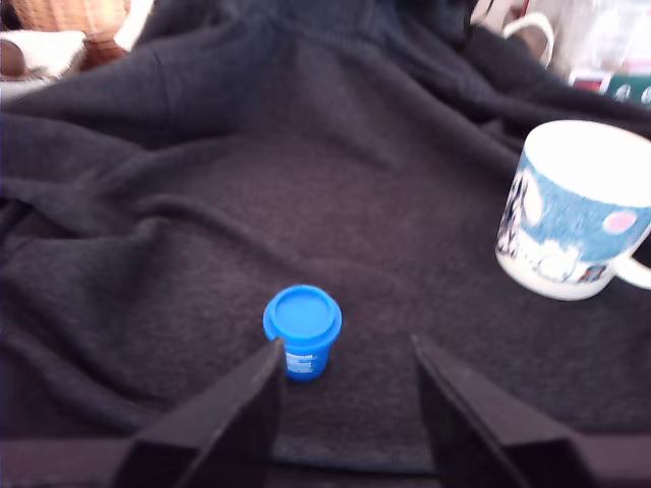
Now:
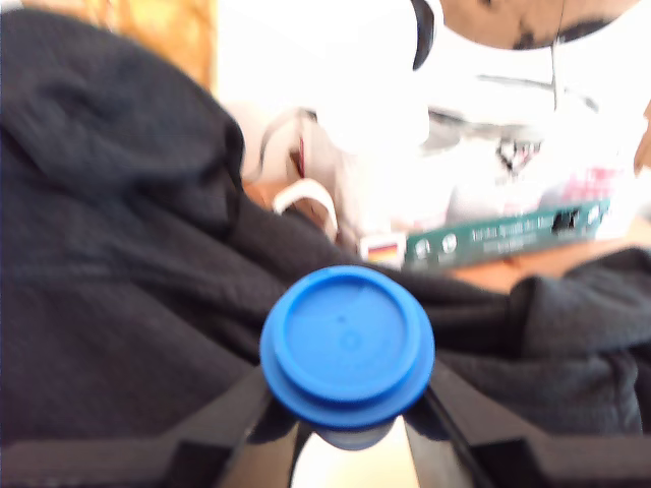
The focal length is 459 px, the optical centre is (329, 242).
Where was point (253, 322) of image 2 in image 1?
[472, 112]
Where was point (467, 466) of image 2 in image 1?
on the gripper
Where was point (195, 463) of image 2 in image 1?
on the gripper
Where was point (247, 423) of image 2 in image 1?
on the gripper
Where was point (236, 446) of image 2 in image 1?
on the gripper
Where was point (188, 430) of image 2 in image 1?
on the gripper
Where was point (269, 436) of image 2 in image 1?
on the gripper
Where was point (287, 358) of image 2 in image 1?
moved
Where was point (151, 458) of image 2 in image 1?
on the gripper
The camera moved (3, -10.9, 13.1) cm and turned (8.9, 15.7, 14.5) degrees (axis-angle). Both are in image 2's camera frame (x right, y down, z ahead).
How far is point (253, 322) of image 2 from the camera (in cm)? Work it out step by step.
Match in image 1: (472, 112)
Lens distortion: small
Corrected for the turn = (472, 112) rotated by (-8.9, -15.7, -14.5) degrees = (315, 175)
Shift in y = 175 − 322 = -147 px
Pixels from centre = 175 − 242 = -67 px
Depth = (focal length × move down − pixels from centre × move ahead) ÷ shift = (459 × (-10.9) − (-67) × 13.1) ÷ (-147) = (-5003.1 − (-877.7)) ÷ (-147) = -4125.4 ÷ (-147) = 28.1 cm
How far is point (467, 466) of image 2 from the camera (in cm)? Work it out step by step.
Match in image 1: it moves with the camera, so can't triangulate
Depth ≈ 7.7 cm
